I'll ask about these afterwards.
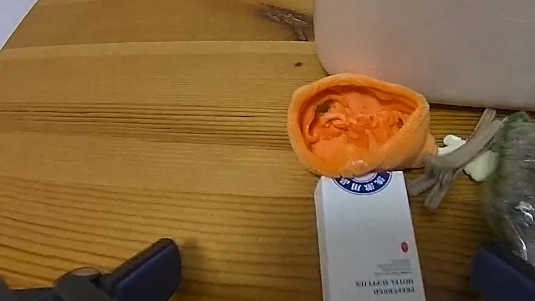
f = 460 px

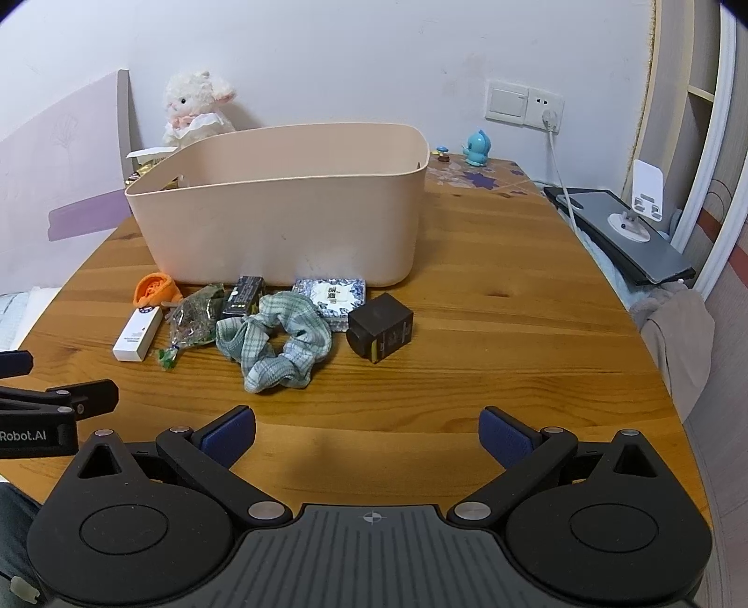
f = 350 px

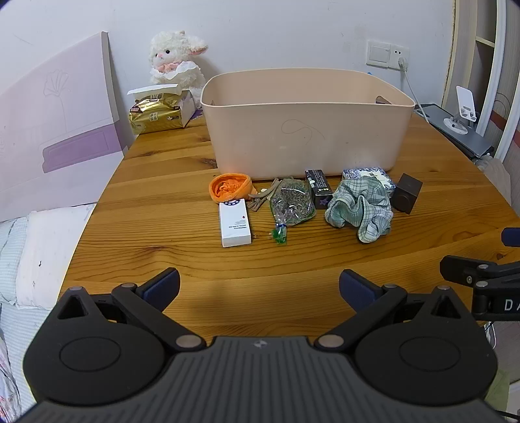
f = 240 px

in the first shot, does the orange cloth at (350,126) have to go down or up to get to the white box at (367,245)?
down
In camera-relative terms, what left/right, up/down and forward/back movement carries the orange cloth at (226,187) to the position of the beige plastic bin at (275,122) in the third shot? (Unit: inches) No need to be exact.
2 inches right / 3 inches up / 2 inches back
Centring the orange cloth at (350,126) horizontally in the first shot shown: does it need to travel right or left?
left
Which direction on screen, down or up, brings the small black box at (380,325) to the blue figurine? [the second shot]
up
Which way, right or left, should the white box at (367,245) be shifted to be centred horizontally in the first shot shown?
left
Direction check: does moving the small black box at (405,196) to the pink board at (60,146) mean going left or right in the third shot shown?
left
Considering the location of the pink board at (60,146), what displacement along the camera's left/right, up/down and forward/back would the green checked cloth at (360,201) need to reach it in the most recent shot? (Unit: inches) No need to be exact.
30 inches left / 8 inches up / 13 inches forward
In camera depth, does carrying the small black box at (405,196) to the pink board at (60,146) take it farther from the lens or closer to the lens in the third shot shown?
farther
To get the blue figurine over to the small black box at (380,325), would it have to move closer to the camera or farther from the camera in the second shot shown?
closer
